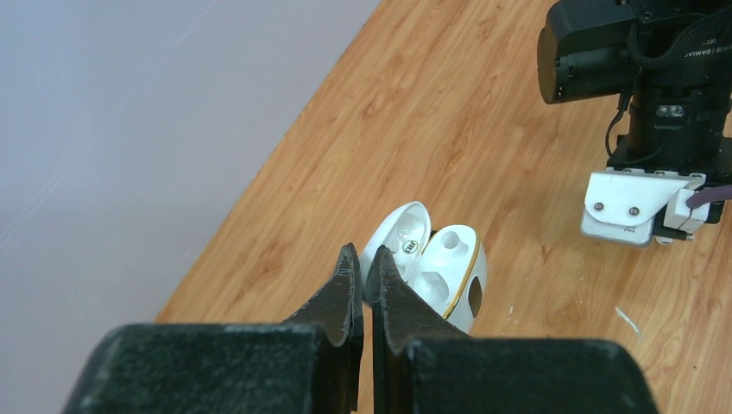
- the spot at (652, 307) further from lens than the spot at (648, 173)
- yes
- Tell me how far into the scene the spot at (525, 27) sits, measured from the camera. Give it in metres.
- The picture puts the spot at (525, 27) at a depth of 0.595m.
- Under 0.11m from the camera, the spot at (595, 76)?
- no
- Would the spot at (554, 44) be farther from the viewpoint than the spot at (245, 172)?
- no
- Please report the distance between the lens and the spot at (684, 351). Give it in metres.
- Seen from the camera, the spot at (684, 351) lies at a depth of 0.327m.
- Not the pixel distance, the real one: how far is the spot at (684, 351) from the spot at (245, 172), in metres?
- A string stretched from the spot at (684, 351) to the spot at (245, 172) would measure 0.640m.
